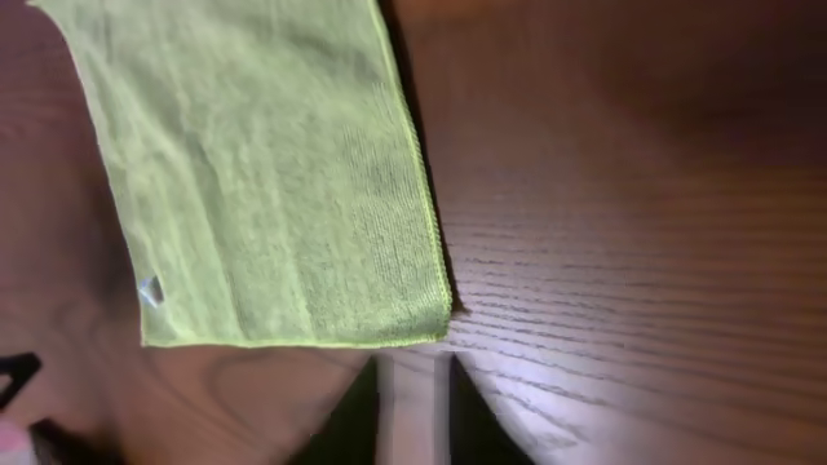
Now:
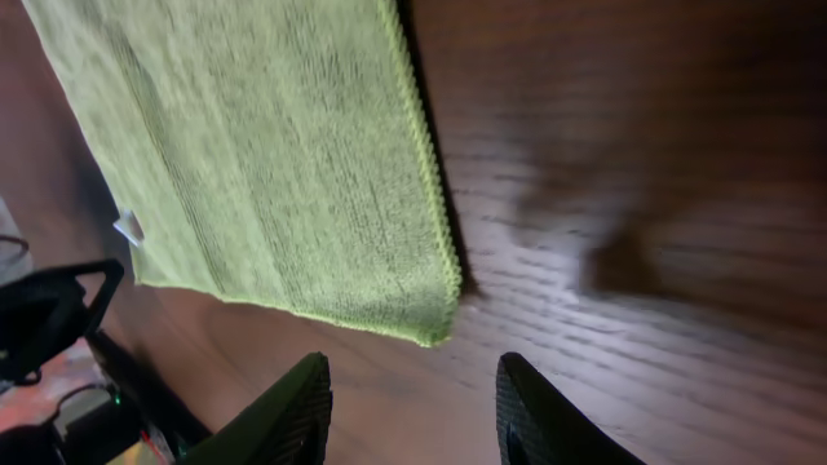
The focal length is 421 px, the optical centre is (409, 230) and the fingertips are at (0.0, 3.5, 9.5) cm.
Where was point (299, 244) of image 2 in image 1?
[329, 290]
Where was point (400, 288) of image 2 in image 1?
[408, 312]
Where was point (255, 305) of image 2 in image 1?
[277, 346]
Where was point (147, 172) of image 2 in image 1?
[187, 242]
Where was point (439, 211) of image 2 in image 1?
[440, 256]
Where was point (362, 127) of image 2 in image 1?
[391, 207]
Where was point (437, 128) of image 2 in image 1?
[439, 207]
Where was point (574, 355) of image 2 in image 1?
[522, 342]
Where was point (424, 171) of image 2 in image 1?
[430, 232]
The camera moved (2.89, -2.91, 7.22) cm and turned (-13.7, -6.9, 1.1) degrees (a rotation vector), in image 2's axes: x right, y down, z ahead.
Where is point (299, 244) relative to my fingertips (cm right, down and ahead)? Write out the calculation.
In image 1: (329, 290)
Lens distortion: small
Corrected for the turn = (329, 290) rotated by (13.7, 6.9, -1.1) degrees = (381, 190)
Disparity in x = 381 - 299 = 82 px
Pixels from centre = 381 - 409 = -28 px
Depth = (focal length * move right - pixels from centre * move ahead) / disparity = (421 * 2.89 - (-28) * 7.22) / 82 = (1216.69 - (-202.16)) / 82 = 1418.85 / 82 = 17.3 cm
Right of the camera = (x - centre x) * depth / focal length = (299 - 409) * 17.3 / 421 = -4.5 cm
Down from the camera = (y - centre y) * depth / focal length = (244 - 230) * 17.3 / 421 = 0.6 cm
Offset = (right, down, depth) - fingertips = (-4.5, 0.6, 17.3) - (0.0, 3.5, 9.5) = (-4.5, -2.9, 7.8) cm
If I closed now, would that point be between the fingertips? no
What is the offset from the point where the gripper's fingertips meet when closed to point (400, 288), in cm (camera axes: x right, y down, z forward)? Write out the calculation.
In image 1: (408, 312)
Lens distortion: small
Corrected for the turn = (408, 312) rotated by (13.7, 6.9, -1.1) degrees = (459, 210)
Disparity in y = 210 - 288 = -78 px
Pixels from centre = 210 - 230 = -20 px
Depth = (focal length * move down - pixels from centre * move ahead) / disparity = (421 * (-2.91) - (-20) * 7.22) / (-78) = (-1225.11 - (-144.4)) / (-78) = -1080.71 / (-78) = 13.9 cm
Right of the camera = (x - centre x) * depth / focal length = (400 - 409) * 13.9 / 421 = -0.3 cm
Down from the camera = (y - centre y) * depth / focal length = (288 - 230) * 13.9 / 421 = 1.9 cm
Offset = (right, down, depth) - fingertips = (-0.3, 1.9, 13.9) - (0.0, 3.5, 9.5) = (-0.3, -1.6, 4.4) cm
If I closed now, would that point be between the fingertips? no
